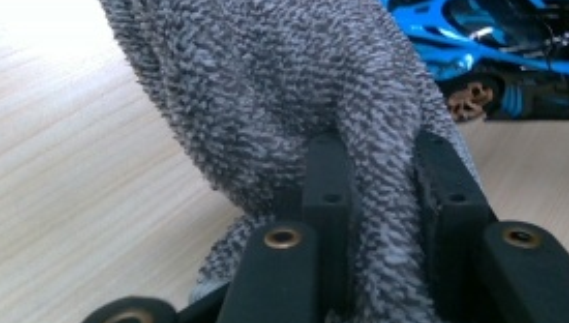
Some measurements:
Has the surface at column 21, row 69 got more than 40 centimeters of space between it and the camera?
No.

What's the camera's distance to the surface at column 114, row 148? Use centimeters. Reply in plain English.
The depth of the surface at column 114, row 148 is 22.3 centimeters.

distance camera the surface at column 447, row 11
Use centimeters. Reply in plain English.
In this image, the depth of the surface at column 447, row 11 is roughly 15.7 centimeters.

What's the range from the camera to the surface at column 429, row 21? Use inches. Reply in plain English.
The depth of the surface at column 429, row 21 is 6.0 inches.

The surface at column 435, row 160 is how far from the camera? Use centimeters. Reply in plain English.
From where the picture was taken, the surface at column 435, row 160 is about 8.5 centimeters away.

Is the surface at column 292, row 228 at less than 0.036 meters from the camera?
No.

